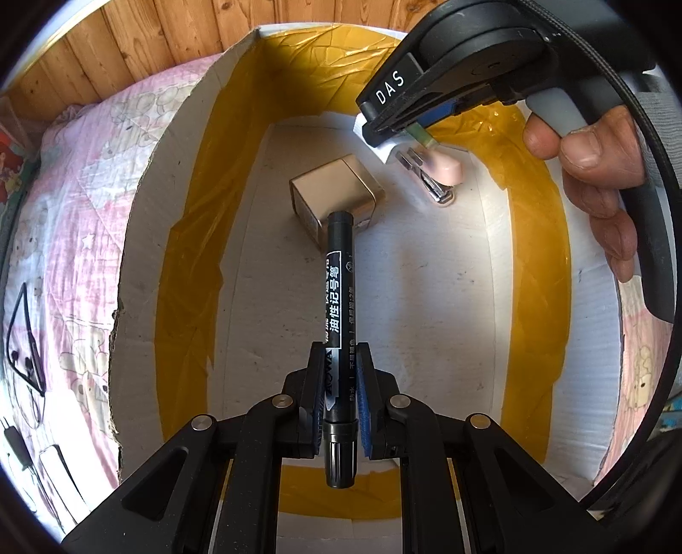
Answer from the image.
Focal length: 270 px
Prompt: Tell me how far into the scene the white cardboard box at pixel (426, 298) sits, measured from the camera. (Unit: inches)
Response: 7.6 in

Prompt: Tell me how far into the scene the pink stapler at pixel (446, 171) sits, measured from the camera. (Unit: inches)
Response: 7.3 in

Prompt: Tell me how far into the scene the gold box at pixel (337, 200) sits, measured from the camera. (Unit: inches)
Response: 6.3 in

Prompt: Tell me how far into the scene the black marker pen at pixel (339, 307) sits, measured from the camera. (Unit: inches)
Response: 4.6 in

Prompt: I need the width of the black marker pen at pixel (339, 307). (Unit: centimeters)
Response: 1.3 cm

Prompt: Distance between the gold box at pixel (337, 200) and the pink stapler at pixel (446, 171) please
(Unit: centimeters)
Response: 9.8 cm

